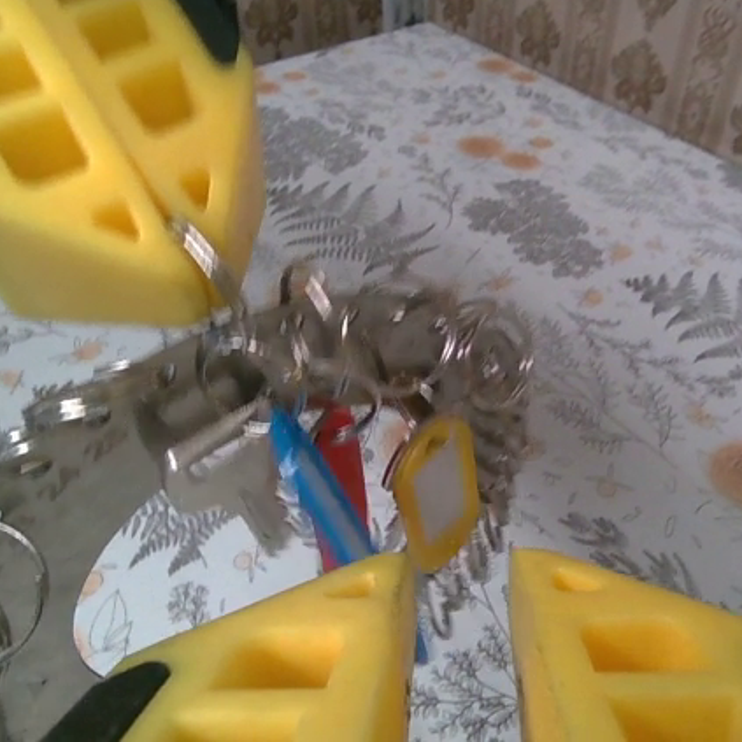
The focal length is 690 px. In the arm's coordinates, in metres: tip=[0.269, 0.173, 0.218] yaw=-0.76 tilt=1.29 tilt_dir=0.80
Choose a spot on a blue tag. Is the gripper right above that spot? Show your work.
Blue tag: at (318, 493)
Spot straight below the gripper: below the picture
Gap right in the picture: about -0.023 m
Gap up in the picture: about 0.018 m
Picture right, in the arm's axes = (cos(yaw), sin(yaw)) = (cos(-0.76), sin(-0.76)) = (0.725, -0.689)
Picture up, in the arm's axes = (-sin(yaw), cos(yaw)) = (0.689, 0.725)
Move = gap right * picture right + gap up * picture up = -0.023 * (0.725, -0.689) + 0.018 * (0.689, 0.725) = (-0.004, 0.029) m
Goal = tip + move = (0.269, 0.173) + (-0.004, 0.029) = (0.265, 0.202) m
Length of the move = sqrt((-0.004)^2 + 0.029^2) = 0.029 m
Lined up (within 0.02 m)? 0.029 >= 0.02, so no
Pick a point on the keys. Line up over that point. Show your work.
Keys: at (213, 453)
Spot straight below the gripper: below the picture
Gap right in the picture: about -0.040 m
Gap up in the picture: about 0.024 m
Picture right, in the arm's axes = (cos(yaw), sin(yaw)) = (cos(-0.76), sin(-0.76)) = (0.725, -0.689)
Picture up, in the arm's axes = (-sin(yaw), cos(yaw)) = (0.689, 0.725)
Move = gap right * picture right + gap up * picture up = -0.040 * (0.725, -0.689) + 0.024 * (0.689, 0.725) = (-0.012, 0.045) m
Goal = tip + move = (0.269, 0.173) + (-0.012, 0.045) = (0.257, 0.218) m
Length of the move = sqrt((-0.012)^2 + 0.045^2) = 0.047 m
Lined up before the move (within 0.02 m)? 0.047 >= 0.02, so no
